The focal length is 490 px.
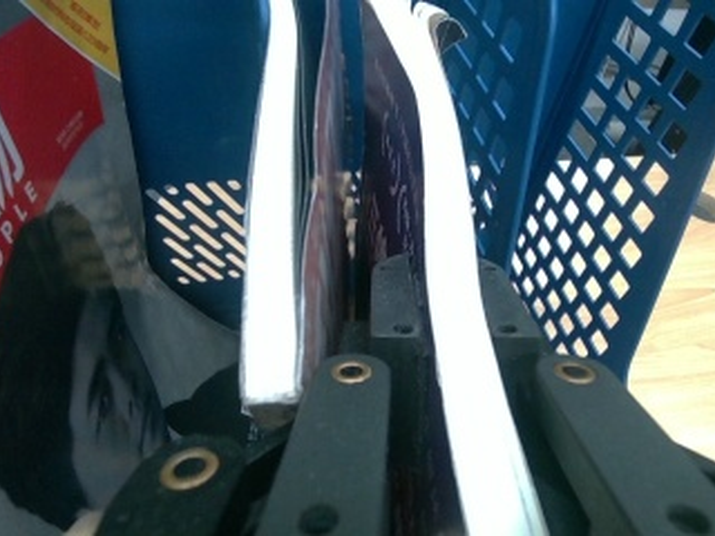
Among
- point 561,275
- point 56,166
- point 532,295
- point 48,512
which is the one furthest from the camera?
point 532,295

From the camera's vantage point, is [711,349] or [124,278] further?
[711,349]

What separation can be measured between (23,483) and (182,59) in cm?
16.5

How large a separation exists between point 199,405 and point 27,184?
16.9cm

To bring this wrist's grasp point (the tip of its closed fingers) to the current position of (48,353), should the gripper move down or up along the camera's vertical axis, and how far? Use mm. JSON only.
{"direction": "down", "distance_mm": 20}

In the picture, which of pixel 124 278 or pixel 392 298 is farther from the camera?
pixel 124 278

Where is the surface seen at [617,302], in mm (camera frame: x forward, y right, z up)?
(242, 135, -18)

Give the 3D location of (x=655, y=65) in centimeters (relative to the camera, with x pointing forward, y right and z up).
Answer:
(20.7, 13.3, 9.0)

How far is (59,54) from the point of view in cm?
16.7

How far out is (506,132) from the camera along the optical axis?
17.3 centimetres

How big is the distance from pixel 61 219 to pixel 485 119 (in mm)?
160

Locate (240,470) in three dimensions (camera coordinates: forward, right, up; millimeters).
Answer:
(59, -14, -25)

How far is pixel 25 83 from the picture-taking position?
151 mm

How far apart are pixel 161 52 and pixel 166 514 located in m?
0.200

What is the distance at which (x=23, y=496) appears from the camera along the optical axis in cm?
13.7

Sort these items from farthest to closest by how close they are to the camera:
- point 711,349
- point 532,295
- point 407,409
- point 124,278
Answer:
point 711,349, point 532,295, point 124,278, point 407,409

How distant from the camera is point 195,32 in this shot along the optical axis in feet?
0.660

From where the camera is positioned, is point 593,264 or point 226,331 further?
point 226,331

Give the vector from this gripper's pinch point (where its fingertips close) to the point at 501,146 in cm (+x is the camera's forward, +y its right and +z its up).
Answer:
(6.8, 3.9, 5.4)

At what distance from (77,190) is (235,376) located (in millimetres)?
165

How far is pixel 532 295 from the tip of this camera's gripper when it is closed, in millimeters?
234

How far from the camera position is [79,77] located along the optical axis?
7.12 inches

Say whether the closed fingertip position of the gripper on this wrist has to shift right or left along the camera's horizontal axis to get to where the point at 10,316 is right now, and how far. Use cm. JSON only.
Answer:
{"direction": "left", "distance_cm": 11.2}

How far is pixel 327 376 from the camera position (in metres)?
0.070

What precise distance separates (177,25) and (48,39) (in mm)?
52

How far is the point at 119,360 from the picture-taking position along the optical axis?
0.713 ft

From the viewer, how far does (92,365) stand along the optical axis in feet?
0.624
